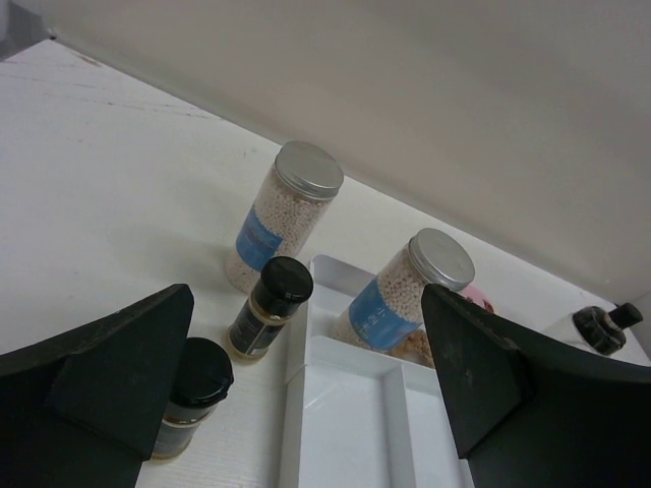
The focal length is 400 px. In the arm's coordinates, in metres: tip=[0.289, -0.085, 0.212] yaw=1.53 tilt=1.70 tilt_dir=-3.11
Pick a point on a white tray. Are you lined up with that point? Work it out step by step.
White tray: pixel (367, 426)
Spot straight below the gripper: (216, 411)
Gap right in the image ≈ 0.156 m
Gap up in the image ≈ 0.057 m, ignoring height (the point only appears below the landing spot because of the viewpoint)
Image right, in the arm's axes = (cos(yaw), sin(yaw)) = (cos(1.53), sin(1.53)) = (0.041, 0.999)
Image up, in the arm's axes = (-sin(yaw), cos(yaw)) = (-0.999, 0.041)
Move = gap right · image right + gap up · image up = 0.156 · (0.041, 0.999) + 0.057 · (-0.999, 0.041) = (-0.051, 0.158) m
Goal = tip + move = (0.289, -0.085) + (-0.051, 0.158) = (0.238, 0.073) m
Distance to move = √((-0.051)² + 0.158²) = 0.166 m
Lined up (within 0.02 m)? 0.166 ≥ 0.02, so no
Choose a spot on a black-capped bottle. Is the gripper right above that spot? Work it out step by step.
Black-capped bottle: pixel (286, 285)
Spot straight below the gripper: (216, 411)
Gap right in the image ≈ 0.028 m
Gap up in the image ≈ 0.092 m
Image right, in the arm's axes = (cos(yaw), sin(yaw)) = (cos(1.53), sin(1.53)) = (0.041, 0.999)
Image up, in the arm's axes = (-sin(yaw), cos(yaw)) = (-0.999, 0.041)
Move = gap right · image right + gap up · image up = 0.028 · (0.041, 0.999) + 0.092 · (-0.999, 0.041) = (-0.091, 0.032) m
Goal = tip + move = (0.289, -0.085) + (-0.091, 0.032) = (0.198, -0.053) m
Distance to move = √((-0.091)² + 0.032²) = 0.096 m
Lined up (within 0.02 m)? 0.096 ≥ 0.02, so no
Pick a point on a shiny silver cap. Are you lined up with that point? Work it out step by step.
Shiny silver cap: pixel (303, 165)
Spot straight below the gripper: (216, 411)
Gap right in the image ≈ 0.016 m
Gap up in the image ≈ 0.177 m
Image right, in the arm's axes = (cos(yaw), sin(yaw)) = (cos(1.53), sin(1.53)) = (0.041, 0.999)
Image up, in the arm's axes = (-sin(yaw), cos(yaw)) = (-0.999, 0.041)
Move = gap right · image right + gap up · image up = 0.016 · (0.041, 0.999) + 0.177 · (-0.999, 0.041) = (-0.176, 0.023) m
Goal = tip + move = (0.289, -0.085) + (-0.176, 0.023) = (0.113, -0.062) m
Distance to move = √((-0.176)² + 0.023²) = 0.177 m
Lined up (within 0.02 m)? 0.177 ≥ 0.02, so no
